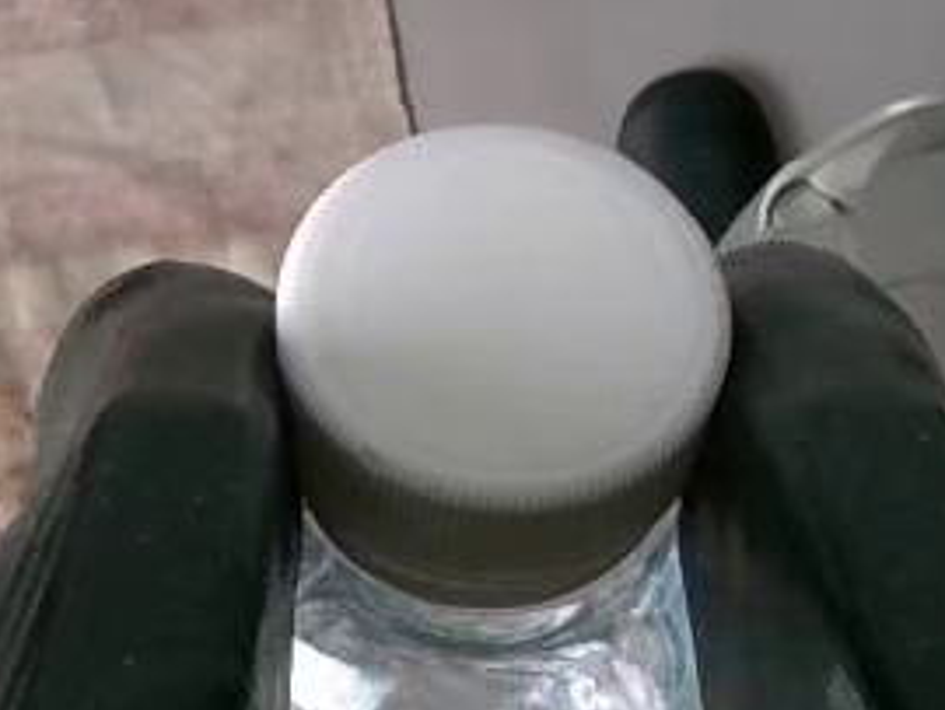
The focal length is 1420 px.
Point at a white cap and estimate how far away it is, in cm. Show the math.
Position in the image: (502, 299)
Edge pixels: (504, 127), (504, 603)
Size in the image = 603 - 127 = 476 px
Actual size ≈ 3.0 cm
Depth = focal length × actual size / size in the image = 1420 × 3.0 / 476 = 8.9 cm
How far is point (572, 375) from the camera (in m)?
0.080
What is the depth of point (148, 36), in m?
0.667
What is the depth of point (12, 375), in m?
0.710
